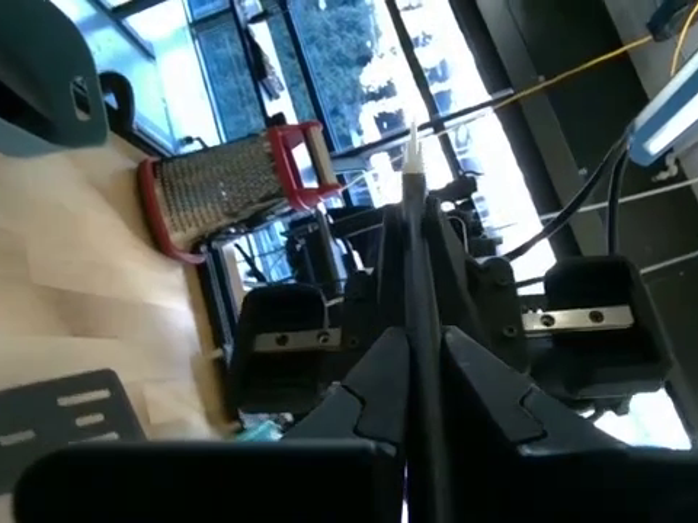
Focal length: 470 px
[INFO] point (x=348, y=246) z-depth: 4 ft.
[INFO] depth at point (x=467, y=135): 12 ft.
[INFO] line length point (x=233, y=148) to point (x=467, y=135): 11 ft.
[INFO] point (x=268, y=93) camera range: 7 ft.
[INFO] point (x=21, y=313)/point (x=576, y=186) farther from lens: Point (x=576, y=186).
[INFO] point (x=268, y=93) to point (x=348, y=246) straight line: 4 ft.
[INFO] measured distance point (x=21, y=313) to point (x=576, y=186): 11 ft.
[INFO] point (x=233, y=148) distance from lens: 2 ft.
